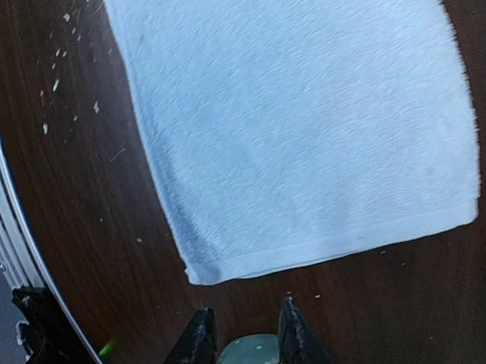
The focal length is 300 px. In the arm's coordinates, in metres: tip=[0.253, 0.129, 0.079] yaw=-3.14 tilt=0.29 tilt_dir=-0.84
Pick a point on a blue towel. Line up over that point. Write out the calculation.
Blue towel: pixel (298, 81)
Going straight down, the gripper lands at: (271, 235)
Gap right in the image ≈ 0.012 m
Gap up in the image ≈ 0.083 m
Image right, in the arm's axes = (cos(yaw), sin(yaw)) = (cos(-3.14), sin(-3.14)) = (-1.000, -0.002)
Image up, in the arm's axes = (-sin(yaw), cos(yaw)) = (0.002, -1.000)
Move = gap right × image right + gap up × image up = 0.012 × (-1.000, -0.002) + 0.083 × (0.002, -1.000) = (-0.012, -0.083) m
Target = tip + move = (0.253, 0.129) + (-0.012, -0.083) = (0.241, 0.046) m
Length of the move = √((-0.012)² + (-0.083)²) = 0.084 m
Lined up before moving (within 0.02 m)? 0.084 ≥ 0.02, so no
